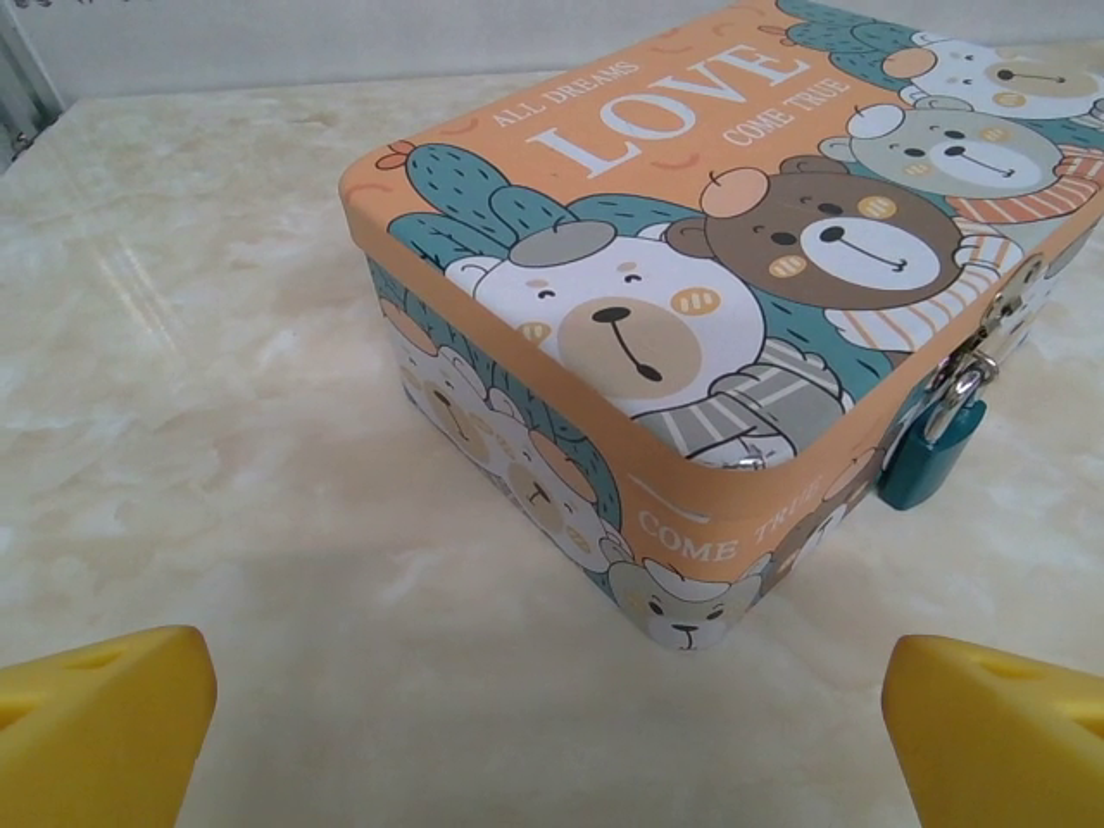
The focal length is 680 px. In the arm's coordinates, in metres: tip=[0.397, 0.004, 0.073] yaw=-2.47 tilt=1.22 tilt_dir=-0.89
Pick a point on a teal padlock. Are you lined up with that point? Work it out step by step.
Teal padlock: at (932, 452)
Where the gripper would land, going straight down: (551, 792)
Gap right in the picture: about 0.092 m
Gap up in the picture: about 0.066 m
Picture right, in the arm's axes = (cos(yaw), sin(yaw)) = (cos(-2.47), sin(-2.47)) = (-0.783, -0.622)
Picture up, in the arm's axes = (-sin(yaw), cos(yaw)) = (0.622, -0.783)
Move = gap right * picture right + gap up * picture up = 0.092 * (-0.783, -0.622) + 0.066 * (0.622, -0.783) = (-0.031, -0.109) m
New position = tip + move = (0.397, 0.004) + (-0.031, -0.109) = (0.366, -0.105) m
Distance to move = sqrt((-0.031)^2 + (-0.109)^2) = 0.113 m
Lined up (within 0.02 m)? 0.113 >= 0.02, so no
